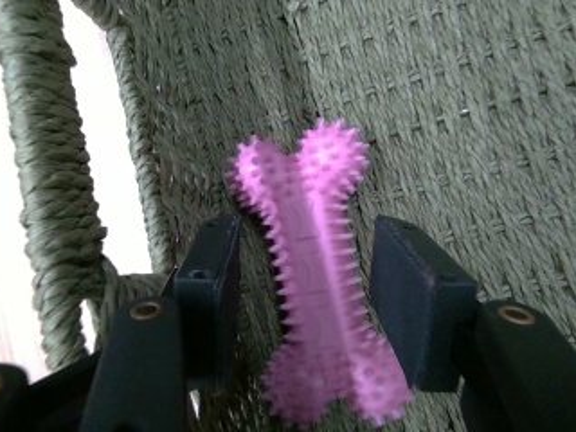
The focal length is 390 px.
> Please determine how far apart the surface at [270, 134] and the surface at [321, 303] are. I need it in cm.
8.4
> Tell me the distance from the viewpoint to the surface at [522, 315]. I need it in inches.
2.6
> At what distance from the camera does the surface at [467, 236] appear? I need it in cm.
16.8
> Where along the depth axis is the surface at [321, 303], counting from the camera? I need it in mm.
142
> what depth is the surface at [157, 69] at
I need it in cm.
15.2
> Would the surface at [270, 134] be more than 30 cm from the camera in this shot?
No
